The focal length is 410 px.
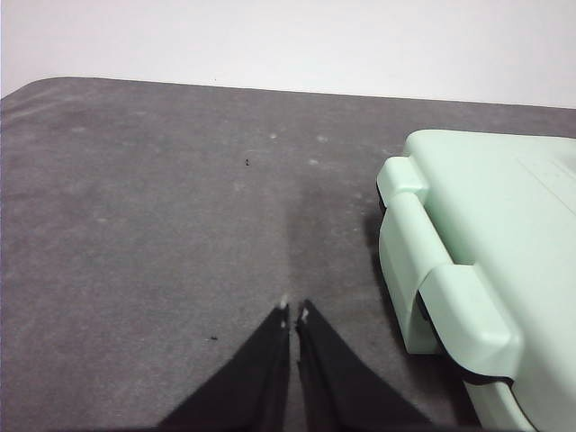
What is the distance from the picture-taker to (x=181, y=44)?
635 millimetres

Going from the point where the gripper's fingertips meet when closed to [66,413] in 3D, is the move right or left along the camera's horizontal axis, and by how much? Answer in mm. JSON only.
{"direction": "left", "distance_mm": 116}

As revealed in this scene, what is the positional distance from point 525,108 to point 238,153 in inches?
20.69

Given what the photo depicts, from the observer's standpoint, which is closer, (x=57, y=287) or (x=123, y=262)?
(x=57, y=287)

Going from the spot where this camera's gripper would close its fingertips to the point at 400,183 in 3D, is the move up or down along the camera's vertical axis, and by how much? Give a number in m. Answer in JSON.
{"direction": "up", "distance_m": 0.052}

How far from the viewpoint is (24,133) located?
1.530 feet

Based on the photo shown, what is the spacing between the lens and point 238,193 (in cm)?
39.7

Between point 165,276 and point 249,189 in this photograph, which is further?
point 249,189

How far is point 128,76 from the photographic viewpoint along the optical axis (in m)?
0.658

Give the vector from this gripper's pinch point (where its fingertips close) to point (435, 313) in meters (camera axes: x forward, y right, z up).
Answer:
(0.077, 0.068, -0.018)

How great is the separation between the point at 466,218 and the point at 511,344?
0.082 m

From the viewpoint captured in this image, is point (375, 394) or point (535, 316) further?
point (535, 316)

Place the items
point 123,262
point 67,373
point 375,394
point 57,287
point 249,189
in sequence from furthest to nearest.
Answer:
point 249,189 → point 123,262 → point 57,287 → point 67,373 → point 375,394

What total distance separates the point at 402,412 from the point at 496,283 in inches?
5.74

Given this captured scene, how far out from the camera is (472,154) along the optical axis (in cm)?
30.1

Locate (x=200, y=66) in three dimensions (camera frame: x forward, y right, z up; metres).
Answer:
(0.655, -0.151, 0.240)

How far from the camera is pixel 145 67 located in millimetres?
651

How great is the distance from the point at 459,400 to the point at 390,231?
106 millimetres

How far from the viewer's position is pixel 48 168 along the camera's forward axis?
406 millimetres

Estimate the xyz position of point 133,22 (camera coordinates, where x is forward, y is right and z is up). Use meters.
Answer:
(0.614, -0.240, 0.289)

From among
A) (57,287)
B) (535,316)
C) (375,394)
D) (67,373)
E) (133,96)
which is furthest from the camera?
(133,96)

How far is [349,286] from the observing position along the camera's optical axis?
299 mm

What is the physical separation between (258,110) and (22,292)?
16.03 inches

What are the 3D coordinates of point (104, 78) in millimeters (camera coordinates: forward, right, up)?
(659, -305, 221)

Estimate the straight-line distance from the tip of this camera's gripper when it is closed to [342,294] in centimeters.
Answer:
17.4

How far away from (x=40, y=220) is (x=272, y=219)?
0.622 ft

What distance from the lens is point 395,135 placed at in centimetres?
55.7
